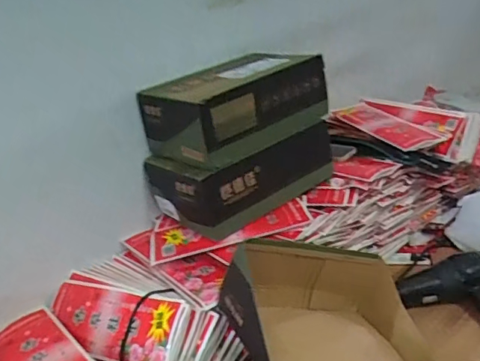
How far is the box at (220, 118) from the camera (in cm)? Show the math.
Edge pixels: (146, 138), (325, 78)
Physical size ≈ 36.9 cm
Size in the image = √((325 − 146)² + (138 − 78)²) = 189 px
Focal length ≈ 490 px
Distance = focal length × physical size ÷ size in the image = 490 × 36.9 ÷ 189 = 95.7 cm
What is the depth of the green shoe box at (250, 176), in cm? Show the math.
Edge pixels: (151, 192), (331, 157)
Physical size ≈ 36.9 cm
Size in the image = √((331 − 151)² + (192 − 157)²) = 183 px
Distance = focal length × physical size ÷ size in the image = 490 × 36.9 ÷ 183 = 98.8 cm
